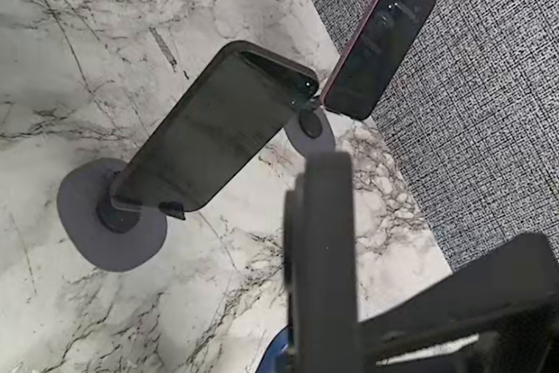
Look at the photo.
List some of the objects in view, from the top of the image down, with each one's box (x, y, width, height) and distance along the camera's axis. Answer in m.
- black smartphone: [111, 41, 209, 177], 0.337 m
- gray phone stand: [56, 158, 112, 114], 0.421 m

